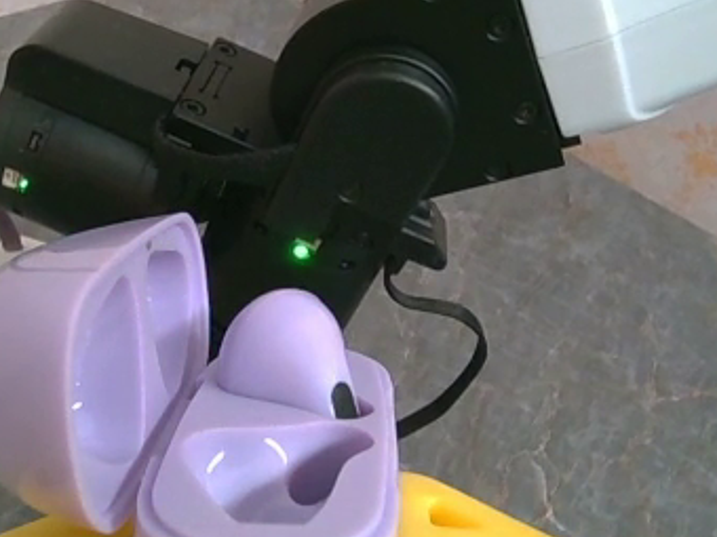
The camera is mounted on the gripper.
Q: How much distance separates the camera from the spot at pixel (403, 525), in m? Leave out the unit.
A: 0.077
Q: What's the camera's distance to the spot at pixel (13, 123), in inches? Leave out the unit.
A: 8.9
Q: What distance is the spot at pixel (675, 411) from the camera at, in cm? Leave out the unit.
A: 52.0
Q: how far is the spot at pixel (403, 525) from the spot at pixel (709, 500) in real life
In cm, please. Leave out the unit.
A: 44.9
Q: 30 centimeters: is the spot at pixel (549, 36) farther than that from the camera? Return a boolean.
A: False
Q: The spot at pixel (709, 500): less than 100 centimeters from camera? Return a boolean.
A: True
